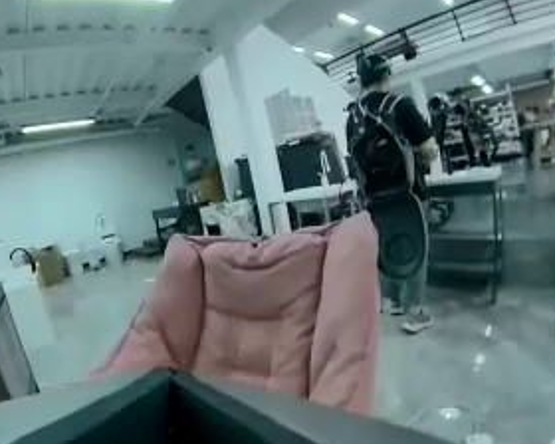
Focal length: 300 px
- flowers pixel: not visible
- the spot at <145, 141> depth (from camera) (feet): 15.5
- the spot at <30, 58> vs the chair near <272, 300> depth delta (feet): 4.7
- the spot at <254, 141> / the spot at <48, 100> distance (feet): 10.0
